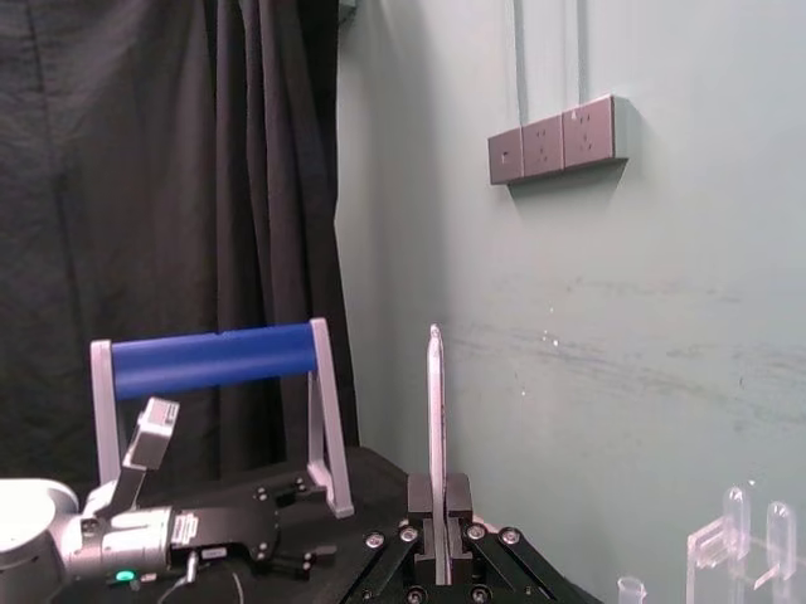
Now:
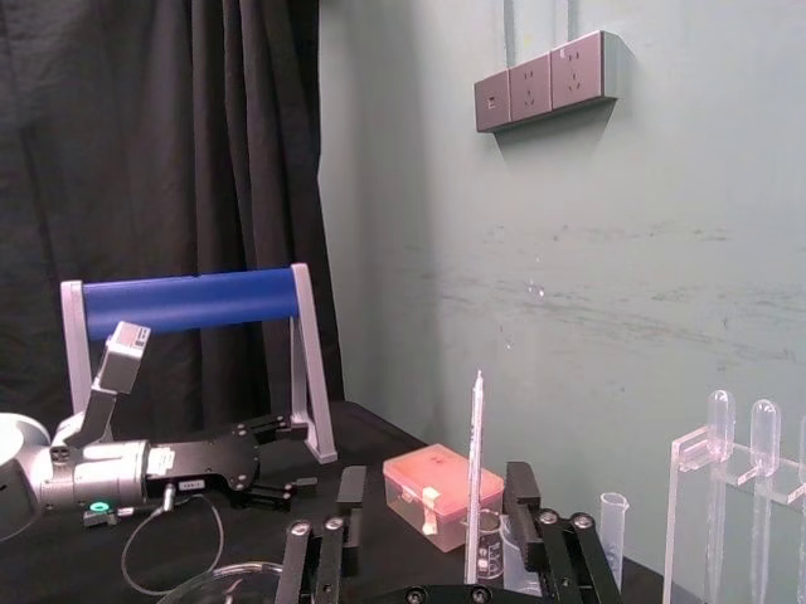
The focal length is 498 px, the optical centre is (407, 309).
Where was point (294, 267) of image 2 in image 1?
[312, 322]
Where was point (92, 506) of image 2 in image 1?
[118, 575]
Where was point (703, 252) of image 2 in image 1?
[716, 312]
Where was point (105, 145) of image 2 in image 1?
[131, 192]
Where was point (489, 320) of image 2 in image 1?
[503, 366]
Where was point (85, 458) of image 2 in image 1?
[112, 527]
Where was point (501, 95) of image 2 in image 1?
[515, 150]
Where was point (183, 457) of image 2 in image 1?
[206, 524]
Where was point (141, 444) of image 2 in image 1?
[166, 512]
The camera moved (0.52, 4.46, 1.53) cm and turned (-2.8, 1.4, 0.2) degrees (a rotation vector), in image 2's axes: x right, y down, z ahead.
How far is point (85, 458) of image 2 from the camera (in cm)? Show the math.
Match in image 1: (112, 527)
Lens distortion: small
Corrected for the turn = (112, 527) rotated by (2.8, -1.4, -0.2) degrees = (102, 503)
Disparity in y = 503 - 458 = 45 px
Pixels from centre = 503 - 309 = 194 px
Depth = (focal length * move down - pixels from centre * move ahead) / disparity = (498 * 4.46 - 194 * 1.53) / 45 = (2221.08 - 296.82) / 45 = 1924.26 / 45 = 42.8 cm
